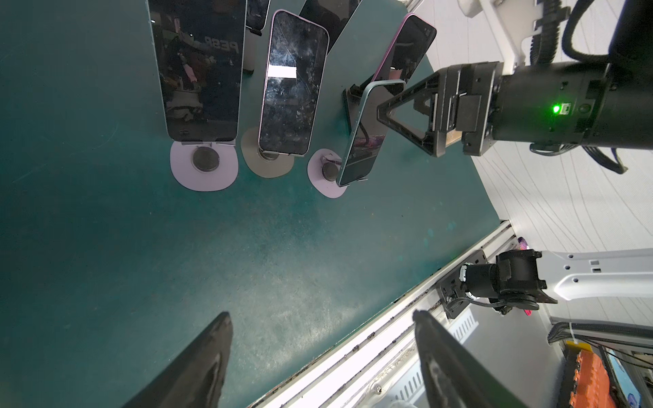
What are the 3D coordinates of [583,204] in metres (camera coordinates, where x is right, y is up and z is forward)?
(0.630, -0.021, 0.551)

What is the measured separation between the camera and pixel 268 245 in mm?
326

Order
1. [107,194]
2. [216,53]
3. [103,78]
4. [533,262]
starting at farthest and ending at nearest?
[533,262]
[103,78]
[107,194]
[216,53]

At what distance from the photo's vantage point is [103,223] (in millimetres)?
248

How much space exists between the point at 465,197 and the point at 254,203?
1.803ft

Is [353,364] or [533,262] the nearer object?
[353,364]

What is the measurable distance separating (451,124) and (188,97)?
0.242 metres

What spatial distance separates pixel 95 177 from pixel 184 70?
16.3cm

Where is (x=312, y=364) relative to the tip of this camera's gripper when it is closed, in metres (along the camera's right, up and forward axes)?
(-0.013, -0.169, 0.223)

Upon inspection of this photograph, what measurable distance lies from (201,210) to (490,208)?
2.382 ft

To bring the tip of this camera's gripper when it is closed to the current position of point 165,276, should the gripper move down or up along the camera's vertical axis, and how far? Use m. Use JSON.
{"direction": "down", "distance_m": 0.036}

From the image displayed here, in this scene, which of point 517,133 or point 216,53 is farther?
point 216,53

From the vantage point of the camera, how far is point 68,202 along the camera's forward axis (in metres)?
0.239

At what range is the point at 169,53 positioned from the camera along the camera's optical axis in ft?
0.632

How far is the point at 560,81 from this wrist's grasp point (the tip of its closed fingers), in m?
0.221

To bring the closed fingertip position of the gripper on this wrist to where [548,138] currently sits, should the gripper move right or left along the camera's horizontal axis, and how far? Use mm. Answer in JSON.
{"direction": "right", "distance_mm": 174}

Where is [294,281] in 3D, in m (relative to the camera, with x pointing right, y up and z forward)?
(-0.040, -0.115, 0.331)

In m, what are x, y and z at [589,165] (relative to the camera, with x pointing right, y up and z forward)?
(0.618, 0.063, 0.528)

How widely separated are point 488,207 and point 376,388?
1.814 ft

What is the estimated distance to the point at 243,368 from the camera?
27.3cm

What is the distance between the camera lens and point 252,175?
1.123 feet

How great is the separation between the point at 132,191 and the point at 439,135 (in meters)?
0.332

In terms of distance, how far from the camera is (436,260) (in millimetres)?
487

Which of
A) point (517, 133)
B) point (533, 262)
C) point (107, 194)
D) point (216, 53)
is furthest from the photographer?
point (533, 262)

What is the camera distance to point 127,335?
0.233 meters

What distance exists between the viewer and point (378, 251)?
1.373ft

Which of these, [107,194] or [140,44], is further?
[140,44]
